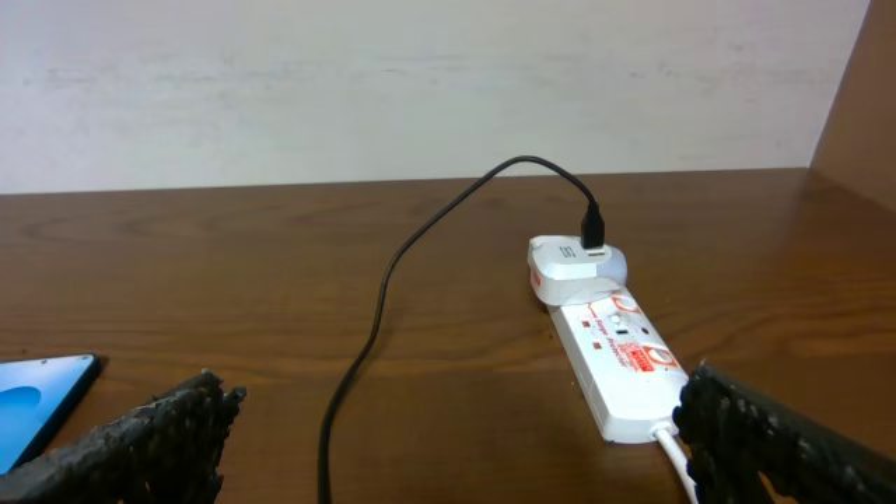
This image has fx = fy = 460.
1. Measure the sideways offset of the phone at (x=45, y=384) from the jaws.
27.6 cm left, approximately.
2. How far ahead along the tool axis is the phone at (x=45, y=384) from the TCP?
Close to 17.0 cm.
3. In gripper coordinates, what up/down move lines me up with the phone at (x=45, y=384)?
It's 14.2 cm down.
